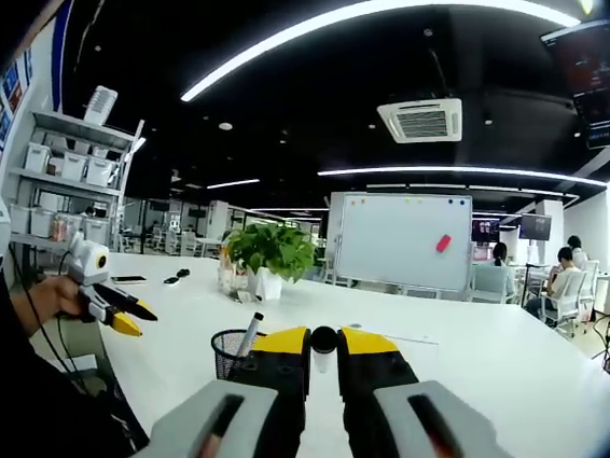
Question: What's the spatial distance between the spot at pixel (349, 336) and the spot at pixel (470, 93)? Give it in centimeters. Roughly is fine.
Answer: They're about 285 centimeters apart.

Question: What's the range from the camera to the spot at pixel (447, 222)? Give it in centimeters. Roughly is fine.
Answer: Depth: 119 centimeters.

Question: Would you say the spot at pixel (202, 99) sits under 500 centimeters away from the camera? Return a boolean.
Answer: True

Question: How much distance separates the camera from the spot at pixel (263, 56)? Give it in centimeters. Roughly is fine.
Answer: The camera is 182 centimeters from the spot at pixel (263, 56).

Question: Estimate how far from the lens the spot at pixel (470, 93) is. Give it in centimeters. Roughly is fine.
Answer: The depth is 167 centimeters.

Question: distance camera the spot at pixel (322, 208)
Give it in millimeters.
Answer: Estimated at 5333 millimeters.

